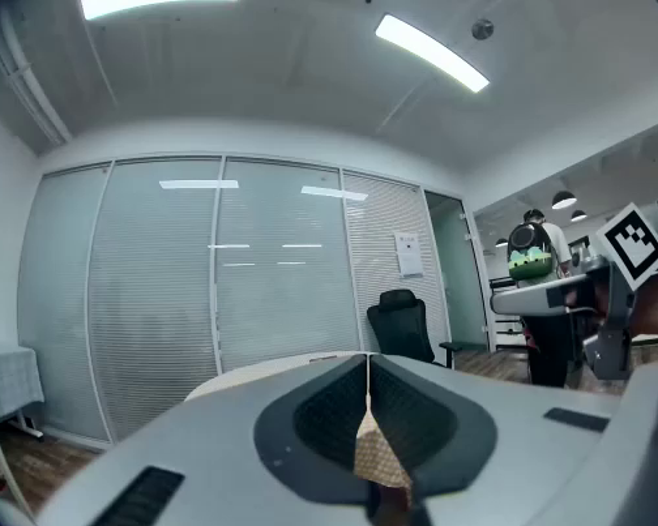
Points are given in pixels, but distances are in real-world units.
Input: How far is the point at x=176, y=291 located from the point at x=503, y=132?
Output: 4037mm
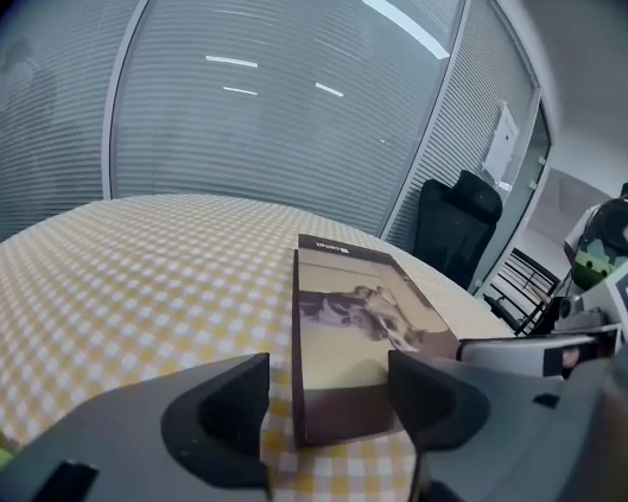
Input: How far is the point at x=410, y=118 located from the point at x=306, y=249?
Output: 708mm
